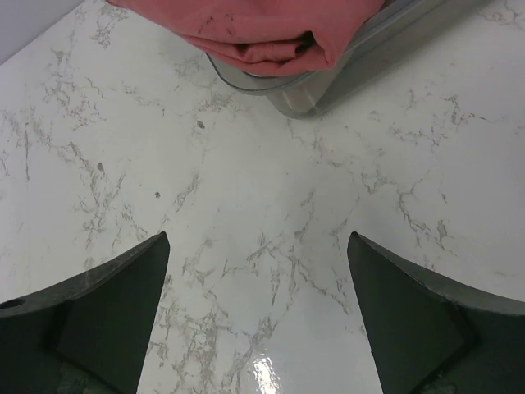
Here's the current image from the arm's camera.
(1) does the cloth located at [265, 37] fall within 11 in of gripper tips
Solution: yep
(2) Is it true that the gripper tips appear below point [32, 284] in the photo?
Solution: nope
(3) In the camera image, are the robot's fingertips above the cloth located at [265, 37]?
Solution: nope
